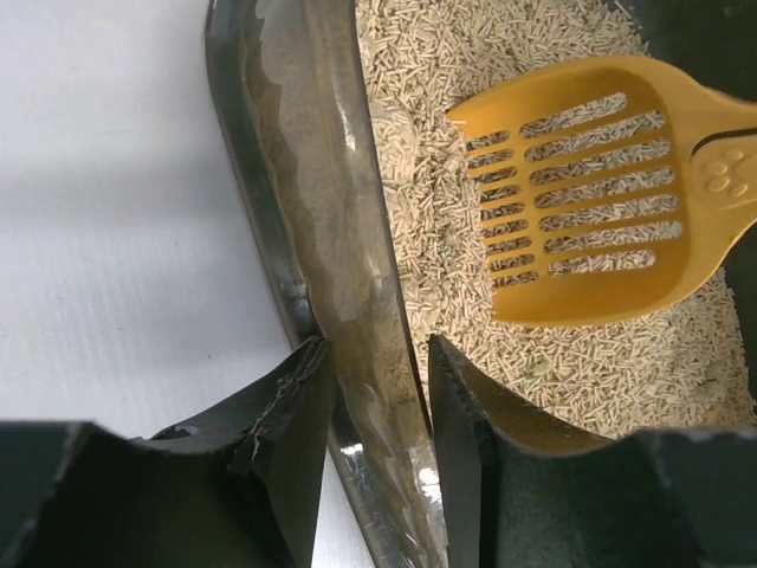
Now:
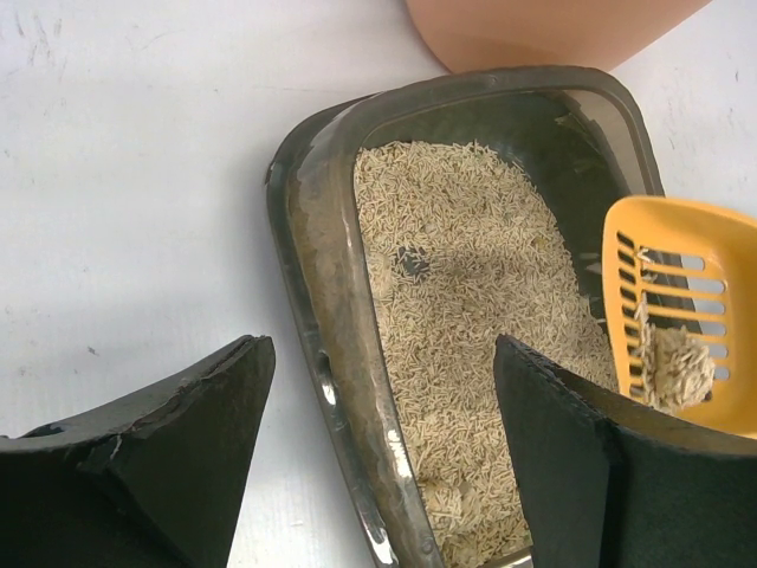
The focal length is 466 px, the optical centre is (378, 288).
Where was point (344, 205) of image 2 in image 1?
[339, 71]
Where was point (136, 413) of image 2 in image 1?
on the gripper
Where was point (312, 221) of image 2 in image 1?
[285, 106]
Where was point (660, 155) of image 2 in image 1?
out of view
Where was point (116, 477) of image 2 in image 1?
on the gripper
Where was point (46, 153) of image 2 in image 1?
out of view
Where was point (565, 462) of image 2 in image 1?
on the gripper
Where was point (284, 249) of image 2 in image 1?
[243, 156]
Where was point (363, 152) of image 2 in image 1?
out of view
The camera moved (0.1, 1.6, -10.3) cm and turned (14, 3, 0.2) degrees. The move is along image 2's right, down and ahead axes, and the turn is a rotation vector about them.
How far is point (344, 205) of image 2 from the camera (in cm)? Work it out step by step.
In image 1: (339, 71)
Lens distortion: small
Corrected for the turn = (339, 71) rotated by (-14, -3, -0.2) degrees = (318, 197)
Shift in x = 318 − 344 = -26 px
Pixels from centre = 318 − 378 = -60 px
Depth = (focal length × move right − pixels from centre × move ahead) / shift = (466 × 0.1 − (-60) × (-10.3)) / (-26) = (46.6 − 618) / (-26) = -571.4 / (-26) = 22.0 cm
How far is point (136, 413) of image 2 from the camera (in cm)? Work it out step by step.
In image 1: it moves with the camera, so can't triangulate
Estimated depth ≈ 8.2 cm
